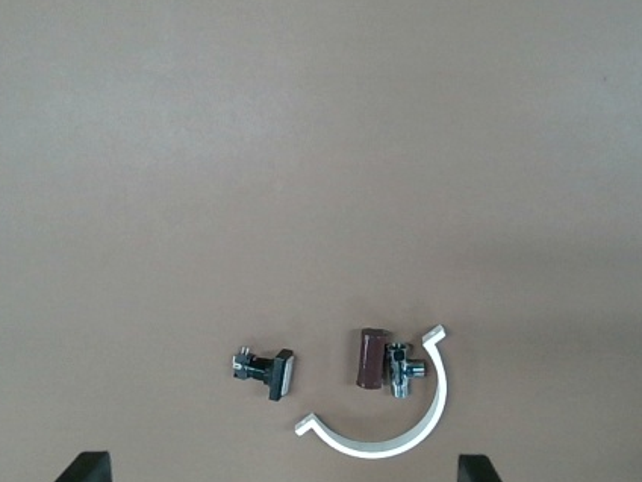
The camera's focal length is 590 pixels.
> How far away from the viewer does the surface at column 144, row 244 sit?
About 642 mm.
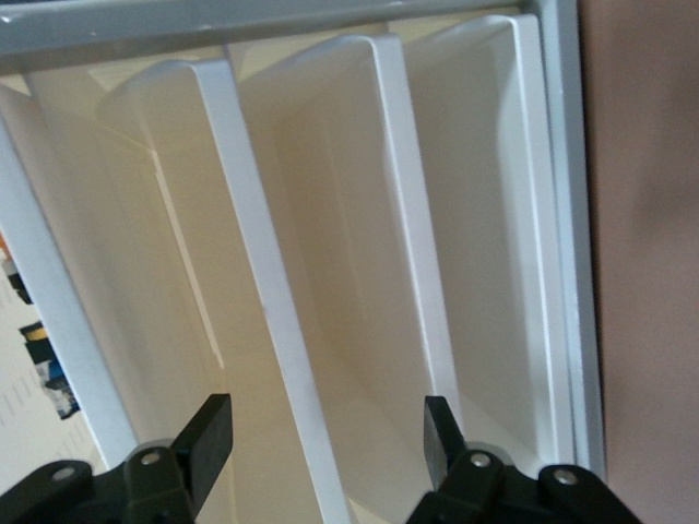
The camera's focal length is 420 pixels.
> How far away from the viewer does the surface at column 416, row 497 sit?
About 263 mm.
